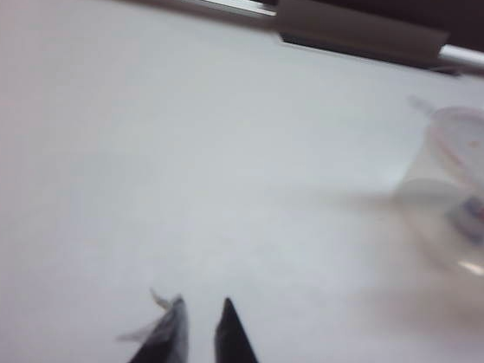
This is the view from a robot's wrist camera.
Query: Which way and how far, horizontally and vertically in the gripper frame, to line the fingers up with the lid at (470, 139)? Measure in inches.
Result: 8.5 inches right, 3.3 inches down
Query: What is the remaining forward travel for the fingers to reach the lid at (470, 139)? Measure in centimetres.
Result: 26.5 centimetres
